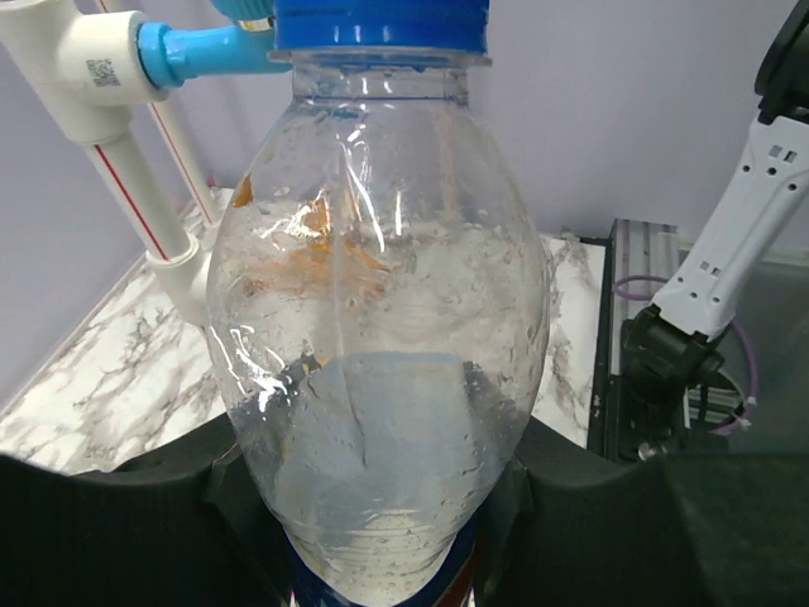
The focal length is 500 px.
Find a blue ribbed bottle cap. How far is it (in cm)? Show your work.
Location: (307, 24)
Endpoints: (276, 27), (486, 27)
Apparent size = 486 - 276 = 210 px
Physical size ≈ 2.9 cm
Distance from the camera = focal length × physical size / apparent size = 500 × 2.9 / 210 = 6.9 cm
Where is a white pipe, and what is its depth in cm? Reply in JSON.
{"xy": [175, 139], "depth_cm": 66.6}
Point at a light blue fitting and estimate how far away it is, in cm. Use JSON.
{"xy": [175, 56], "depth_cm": 21.8}
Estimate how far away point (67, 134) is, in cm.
24.2
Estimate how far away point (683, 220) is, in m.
0.758
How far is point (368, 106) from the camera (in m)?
0.071
